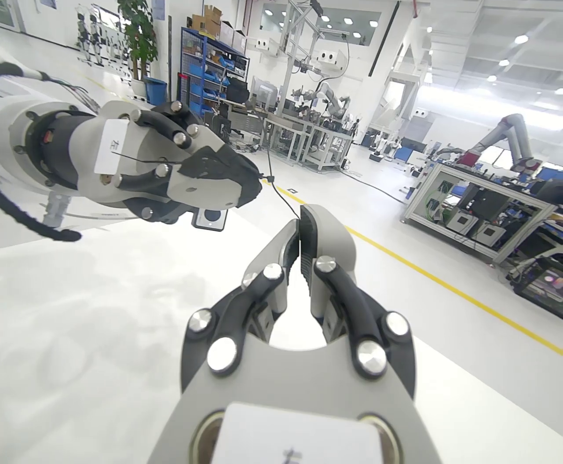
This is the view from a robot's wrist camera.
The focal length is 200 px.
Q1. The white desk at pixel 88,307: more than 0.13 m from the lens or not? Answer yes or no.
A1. yes

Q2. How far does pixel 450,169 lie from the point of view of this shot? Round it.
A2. ~2.5 m

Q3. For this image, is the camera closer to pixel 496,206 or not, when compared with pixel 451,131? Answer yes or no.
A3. yes

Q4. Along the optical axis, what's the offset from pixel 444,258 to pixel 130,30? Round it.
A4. ~1.5 m

